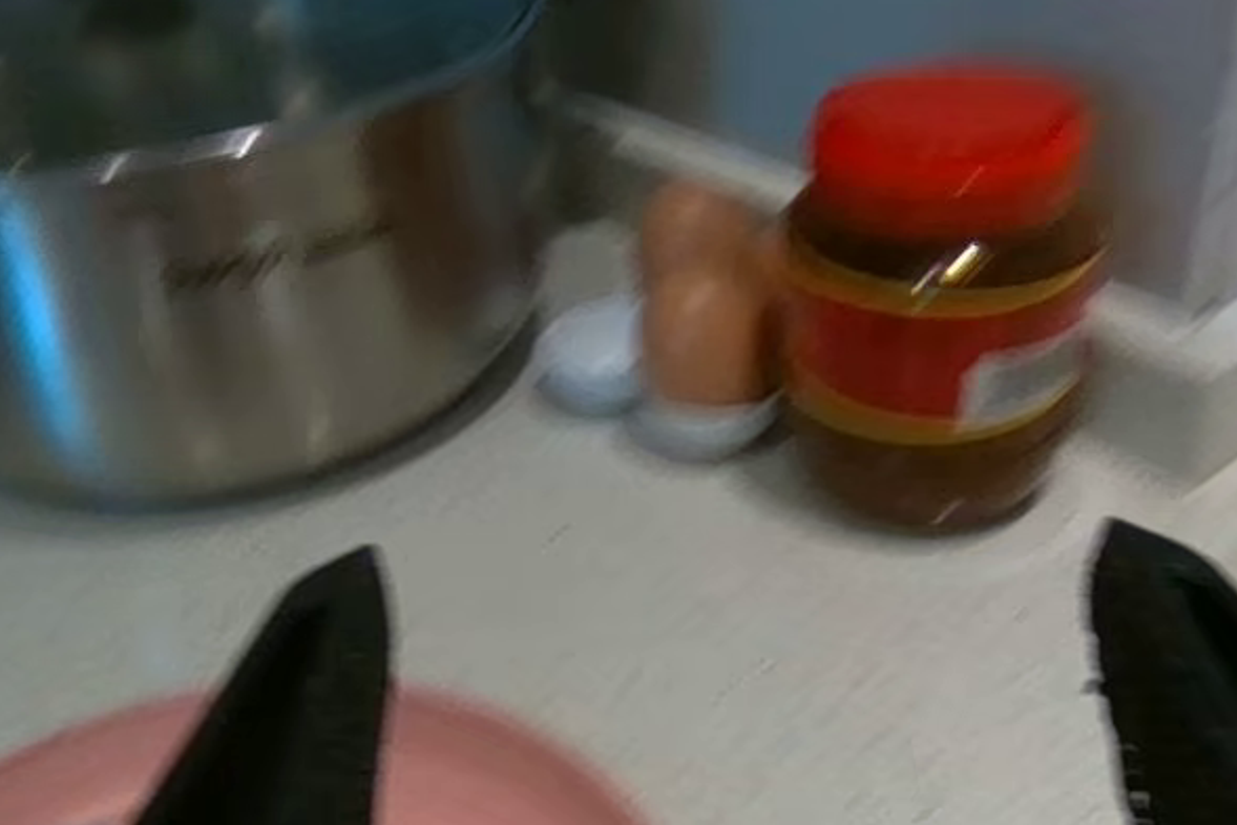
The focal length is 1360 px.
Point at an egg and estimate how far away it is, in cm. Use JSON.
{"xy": [702, 305], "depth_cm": 40.7}
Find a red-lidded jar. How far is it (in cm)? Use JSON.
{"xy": [946, 263], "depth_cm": 34.0}
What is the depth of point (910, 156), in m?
0.34
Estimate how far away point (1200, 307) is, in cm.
39.0
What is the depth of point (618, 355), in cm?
44.4
